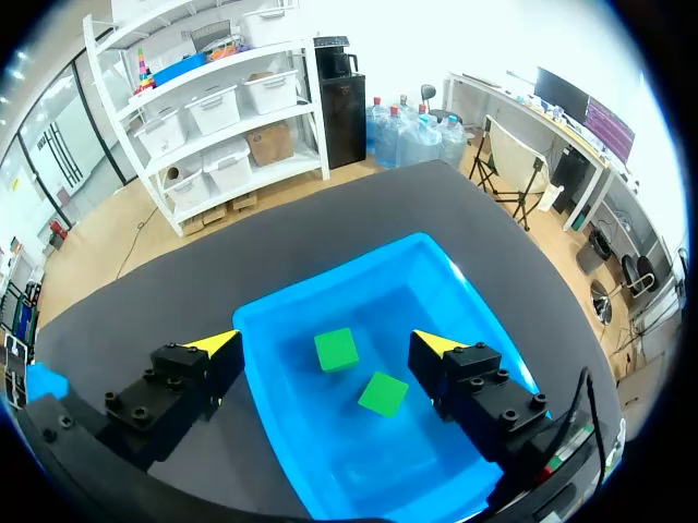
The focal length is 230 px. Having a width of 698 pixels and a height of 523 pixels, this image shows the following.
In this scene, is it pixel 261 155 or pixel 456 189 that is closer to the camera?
pixel 456 189

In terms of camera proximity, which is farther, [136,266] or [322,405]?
[136,266]

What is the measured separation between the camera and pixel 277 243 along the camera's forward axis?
286 millimetres

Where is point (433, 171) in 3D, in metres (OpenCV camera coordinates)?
(0.173, -0.144, 0.359)

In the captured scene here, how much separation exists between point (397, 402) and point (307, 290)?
0.108 metres

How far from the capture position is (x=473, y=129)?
1.927 metres

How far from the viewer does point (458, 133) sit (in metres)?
1.159

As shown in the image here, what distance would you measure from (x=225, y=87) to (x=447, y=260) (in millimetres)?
1332

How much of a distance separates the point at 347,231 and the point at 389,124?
4.472 ft

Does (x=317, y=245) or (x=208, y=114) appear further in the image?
(x=208, y=114)

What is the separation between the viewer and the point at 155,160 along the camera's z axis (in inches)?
37.90

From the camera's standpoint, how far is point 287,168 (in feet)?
4.705

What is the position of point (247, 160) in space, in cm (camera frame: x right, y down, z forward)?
(-52.6, -56.1, 123.7)

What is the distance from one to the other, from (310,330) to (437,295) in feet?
0.393

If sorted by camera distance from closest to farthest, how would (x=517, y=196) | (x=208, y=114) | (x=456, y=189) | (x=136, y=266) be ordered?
(x=456, y=189) < (x=208, y=114) < (x=136, y=266) < (x=517, y=196)

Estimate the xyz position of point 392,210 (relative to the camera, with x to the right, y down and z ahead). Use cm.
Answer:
(7.9, -5.9, 30.6)

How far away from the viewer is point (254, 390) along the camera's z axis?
12.1 cm

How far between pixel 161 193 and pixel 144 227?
650mm

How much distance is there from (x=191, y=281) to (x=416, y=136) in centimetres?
137.3

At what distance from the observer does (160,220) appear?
58.08 inches

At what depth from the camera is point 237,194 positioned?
1.345m

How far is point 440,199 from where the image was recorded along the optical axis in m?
0.314

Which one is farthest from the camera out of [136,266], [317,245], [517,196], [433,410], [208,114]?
[517,196]
